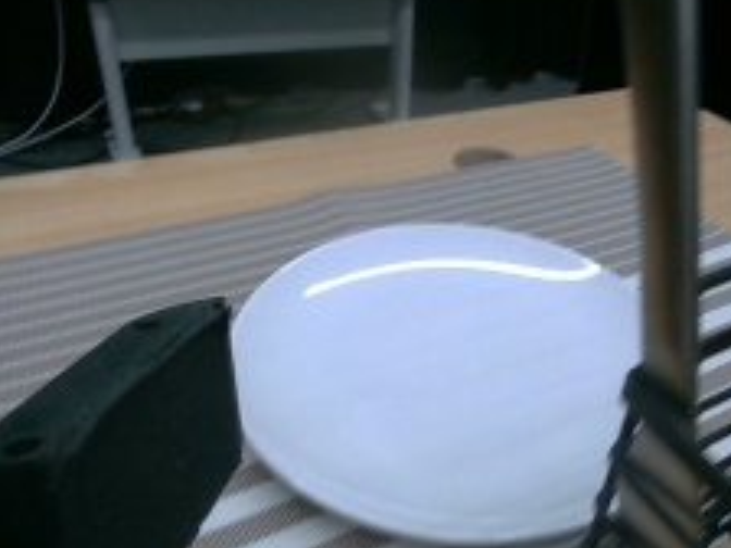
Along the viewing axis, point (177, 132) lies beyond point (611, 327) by 5 ft.
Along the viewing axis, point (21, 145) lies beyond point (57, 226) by 5 ft.
